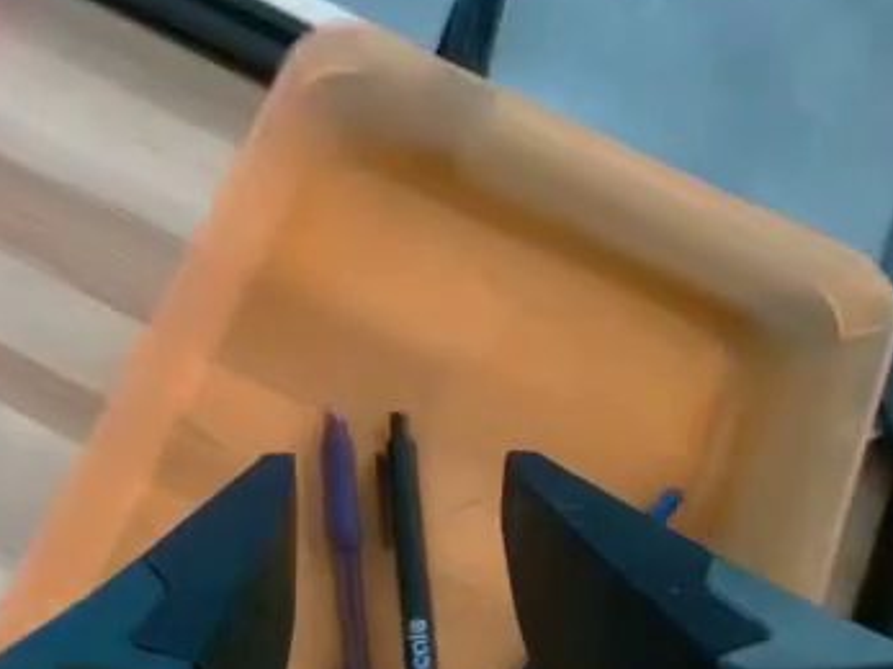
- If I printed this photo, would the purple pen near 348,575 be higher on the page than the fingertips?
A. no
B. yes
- A. no
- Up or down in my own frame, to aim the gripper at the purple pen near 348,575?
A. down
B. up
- A. down
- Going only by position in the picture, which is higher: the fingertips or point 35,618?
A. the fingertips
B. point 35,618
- A. the fingertips
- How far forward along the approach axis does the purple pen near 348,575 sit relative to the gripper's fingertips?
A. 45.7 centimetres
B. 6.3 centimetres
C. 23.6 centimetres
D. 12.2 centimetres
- D. 12.2 centimetres
